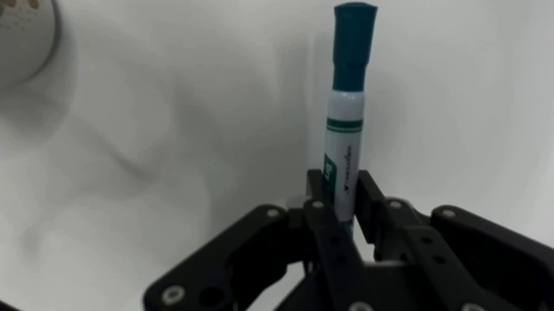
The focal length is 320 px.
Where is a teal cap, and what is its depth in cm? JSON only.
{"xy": [355, 13], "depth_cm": 12.6}
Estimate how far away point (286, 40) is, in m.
0.181
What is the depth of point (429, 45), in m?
0.187
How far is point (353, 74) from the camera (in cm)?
13.5
